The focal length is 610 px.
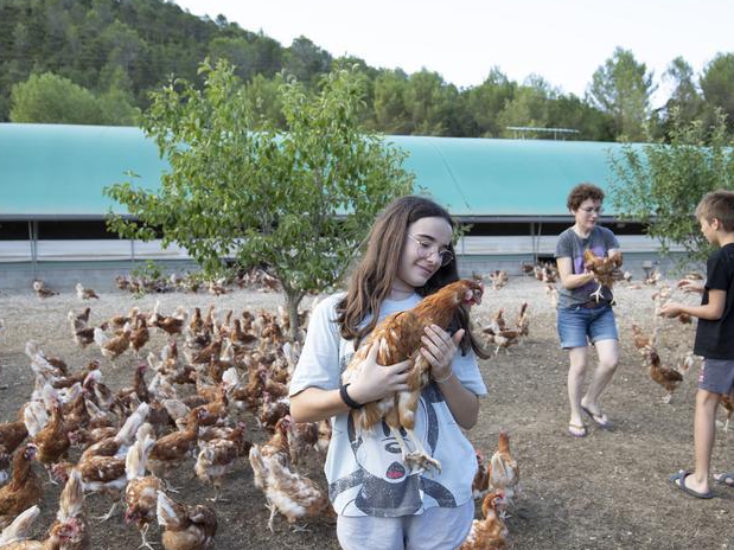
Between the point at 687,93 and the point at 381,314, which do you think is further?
the point at 687,93

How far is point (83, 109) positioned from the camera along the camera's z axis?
151 feet

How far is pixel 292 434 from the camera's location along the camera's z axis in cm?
523

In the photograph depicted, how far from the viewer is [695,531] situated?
406 cm

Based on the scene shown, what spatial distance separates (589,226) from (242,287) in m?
15.1

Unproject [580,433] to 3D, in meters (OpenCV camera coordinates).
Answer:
(2.10, 1.56, 5.87)

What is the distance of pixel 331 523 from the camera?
4.40 meters

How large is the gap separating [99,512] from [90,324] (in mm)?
8659

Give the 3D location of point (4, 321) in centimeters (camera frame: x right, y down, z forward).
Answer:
(-756, 98, 1305)

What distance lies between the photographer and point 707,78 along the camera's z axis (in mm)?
66150

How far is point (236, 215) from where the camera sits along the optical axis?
7.15 meters

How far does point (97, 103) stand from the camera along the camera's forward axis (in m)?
47.5

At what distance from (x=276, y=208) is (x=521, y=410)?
3.74 metres

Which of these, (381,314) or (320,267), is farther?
(320,267)

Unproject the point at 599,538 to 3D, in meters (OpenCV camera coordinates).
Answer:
(1.58, 1.79, 4.04)

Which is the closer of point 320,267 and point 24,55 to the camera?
point 320,267

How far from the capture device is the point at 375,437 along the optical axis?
212 cm

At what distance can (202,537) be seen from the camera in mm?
3875

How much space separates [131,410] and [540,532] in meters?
4.09

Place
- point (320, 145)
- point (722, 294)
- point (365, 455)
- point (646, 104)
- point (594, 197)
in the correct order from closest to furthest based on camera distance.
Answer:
point (365, 455) → point (722, 294) → point (594, 197) → point (320, 145) → point (646, 104)

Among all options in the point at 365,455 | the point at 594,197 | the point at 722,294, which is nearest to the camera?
the point at 365,455

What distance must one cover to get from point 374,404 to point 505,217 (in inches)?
839

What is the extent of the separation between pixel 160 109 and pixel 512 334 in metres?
5.94
